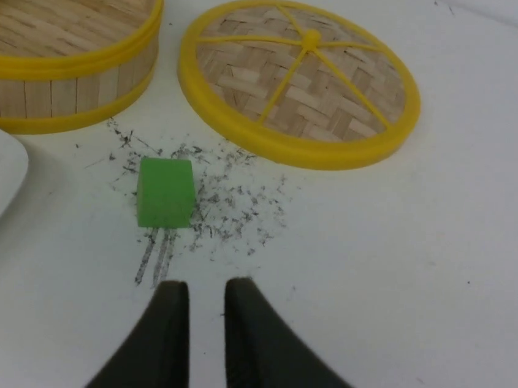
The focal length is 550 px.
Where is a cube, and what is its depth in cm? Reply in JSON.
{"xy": [167, 187], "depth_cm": 36.0}
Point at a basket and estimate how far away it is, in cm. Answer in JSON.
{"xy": [38, 60], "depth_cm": 37.8}
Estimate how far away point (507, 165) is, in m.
0.480
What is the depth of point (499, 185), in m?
0.461
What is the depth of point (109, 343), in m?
0.319
